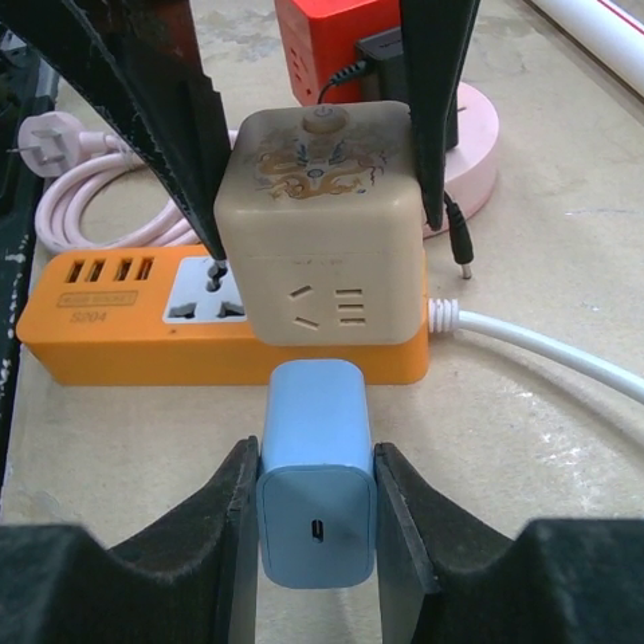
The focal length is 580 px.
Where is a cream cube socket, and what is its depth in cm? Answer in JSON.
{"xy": [319, 211], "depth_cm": 14.9}
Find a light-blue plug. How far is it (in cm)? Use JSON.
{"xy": [315, 490], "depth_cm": 9.5}
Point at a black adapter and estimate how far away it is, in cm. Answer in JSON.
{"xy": [379, 47], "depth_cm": 22.4}
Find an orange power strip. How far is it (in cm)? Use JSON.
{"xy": [110, 332], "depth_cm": 21.7}
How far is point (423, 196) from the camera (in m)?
0.160
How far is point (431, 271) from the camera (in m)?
0.254
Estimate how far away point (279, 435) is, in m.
0.132
